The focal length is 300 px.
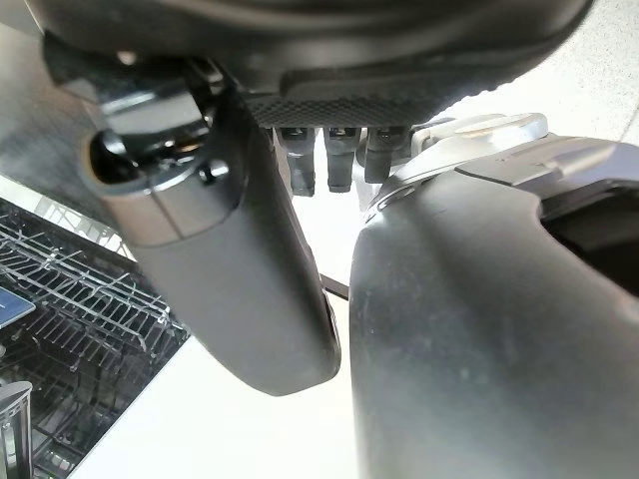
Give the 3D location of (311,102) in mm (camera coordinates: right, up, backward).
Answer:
(-2, 31, -63)

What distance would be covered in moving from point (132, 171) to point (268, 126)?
4.2 centimetres

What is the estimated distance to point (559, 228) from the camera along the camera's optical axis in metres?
0.08

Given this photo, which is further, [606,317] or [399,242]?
[399,242]

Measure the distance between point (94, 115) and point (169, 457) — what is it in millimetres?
463

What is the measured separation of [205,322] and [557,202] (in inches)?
3.91

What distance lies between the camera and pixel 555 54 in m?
0.67

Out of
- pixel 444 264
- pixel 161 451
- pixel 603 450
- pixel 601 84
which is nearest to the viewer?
pixel 603 450

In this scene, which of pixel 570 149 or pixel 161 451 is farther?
pixel 161 451

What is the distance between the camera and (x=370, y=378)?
6.0 cm

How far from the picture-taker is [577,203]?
0.08 m

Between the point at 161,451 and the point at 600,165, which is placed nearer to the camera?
the point at 600,165

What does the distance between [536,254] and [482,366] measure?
0.03m

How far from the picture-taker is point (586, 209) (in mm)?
80

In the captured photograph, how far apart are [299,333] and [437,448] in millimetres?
35

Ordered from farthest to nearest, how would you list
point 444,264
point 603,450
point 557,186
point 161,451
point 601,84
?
point 601,84
point 161,451
point 557,186
point 444,264
point 603,450

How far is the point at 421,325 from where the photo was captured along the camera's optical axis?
0.06 meters

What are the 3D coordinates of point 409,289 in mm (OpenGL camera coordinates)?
(20, -9, -67)

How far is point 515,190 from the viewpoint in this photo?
3.59 inches

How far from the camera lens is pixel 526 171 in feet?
0.33

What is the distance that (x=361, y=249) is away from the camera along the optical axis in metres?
0.10

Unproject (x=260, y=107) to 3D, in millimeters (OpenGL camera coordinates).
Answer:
(-13, 31, -66)

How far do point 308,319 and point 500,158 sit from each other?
11.5 cm
